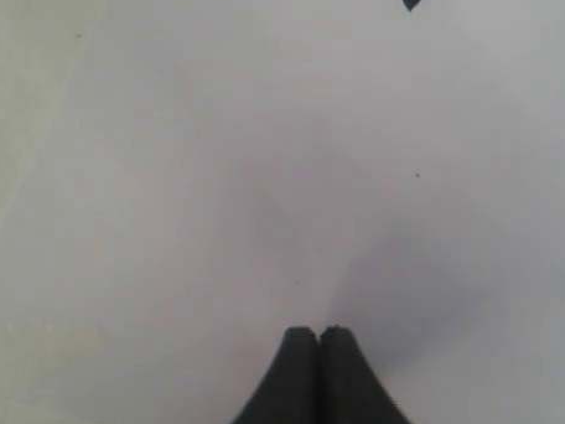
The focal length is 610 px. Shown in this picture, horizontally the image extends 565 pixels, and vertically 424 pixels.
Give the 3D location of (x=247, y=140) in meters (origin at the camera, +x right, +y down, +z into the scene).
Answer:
(-0.008, -0.016, 0.139)

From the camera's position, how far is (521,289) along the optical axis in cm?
15.2

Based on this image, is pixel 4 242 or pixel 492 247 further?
pixel 492 247

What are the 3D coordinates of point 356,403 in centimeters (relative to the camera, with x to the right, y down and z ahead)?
(1.1, 2.7, 8.7)

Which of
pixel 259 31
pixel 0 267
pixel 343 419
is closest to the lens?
pixel 343 419

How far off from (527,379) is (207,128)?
0.099m

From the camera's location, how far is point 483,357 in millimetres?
147

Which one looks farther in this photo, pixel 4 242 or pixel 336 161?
pixel 336 161

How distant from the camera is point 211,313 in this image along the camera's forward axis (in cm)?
13.2

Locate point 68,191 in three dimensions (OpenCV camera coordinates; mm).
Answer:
(-44, -4, 128)

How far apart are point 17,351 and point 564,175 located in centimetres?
13.7

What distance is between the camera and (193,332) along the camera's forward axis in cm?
13.1

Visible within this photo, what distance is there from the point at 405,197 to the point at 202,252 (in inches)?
2.01

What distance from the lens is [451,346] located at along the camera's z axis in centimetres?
14.5

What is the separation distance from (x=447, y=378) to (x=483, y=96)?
0.237 feet

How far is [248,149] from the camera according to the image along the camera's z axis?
0.456 ft

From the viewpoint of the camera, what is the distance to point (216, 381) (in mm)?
131

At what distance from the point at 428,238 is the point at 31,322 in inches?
3.52

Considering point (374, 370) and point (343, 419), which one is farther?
point (374, 370)

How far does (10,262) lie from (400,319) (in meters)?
0.085

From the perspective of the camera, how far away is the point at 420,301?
5.71 inches

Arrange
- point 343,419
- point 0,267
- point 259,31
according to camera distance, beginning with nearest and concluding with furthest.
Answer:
point 343,419 < point 0,267 < point 259,31

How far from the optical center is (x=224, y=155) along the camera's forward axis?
0.137 m
